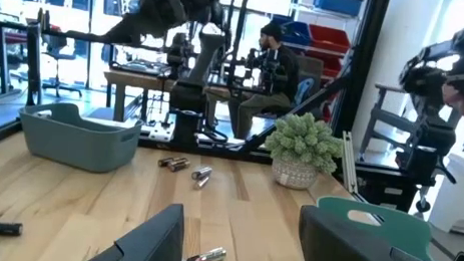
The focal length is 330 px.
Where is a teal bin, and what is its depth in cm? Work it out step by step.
Pixel: (90, 146)
Endpoints: (21, 122), (135, 152)
Size in pixels = √((135 − 21)² + (152 − 122)²) = 118 px
True size ≈ 17.8 cm
Distance = focal length × true size ÷ size in pixels = 330 × 17.8 ÷ 118 = 49.8 cm
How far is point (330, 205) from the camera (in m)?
0.391
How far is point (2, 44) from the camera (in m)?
3.141
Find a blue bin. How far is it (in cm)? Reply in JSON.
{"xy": [329, 1], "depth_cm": 266.6}
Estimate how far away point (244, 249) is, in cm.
37.9
